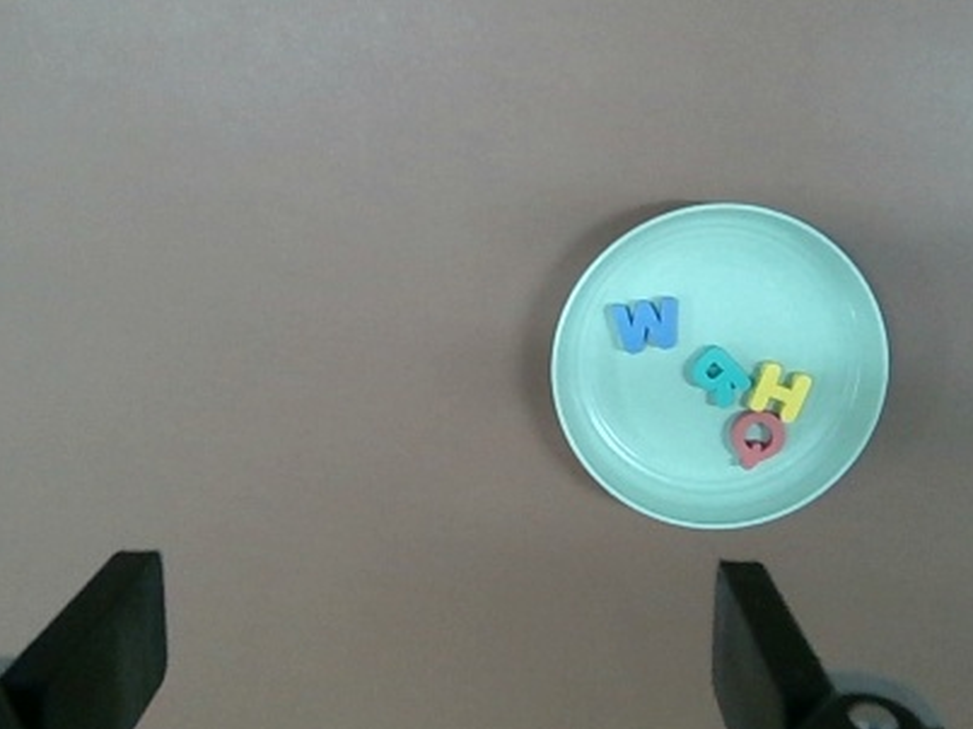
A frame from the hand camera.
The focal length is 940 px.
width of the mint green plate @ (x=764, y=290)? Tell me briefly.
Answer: roughly 19.8 centimetres
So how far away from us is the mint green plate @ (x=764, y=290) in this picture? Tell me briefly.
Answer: Around 57.1 centimetres.
